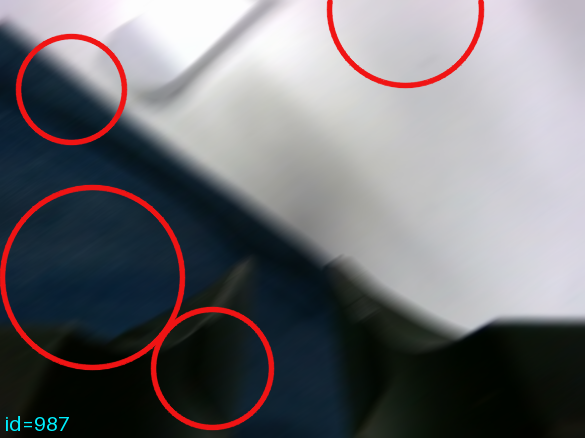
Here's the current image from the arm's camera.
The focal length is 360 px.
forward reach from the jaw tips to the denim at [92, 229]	26 mm.
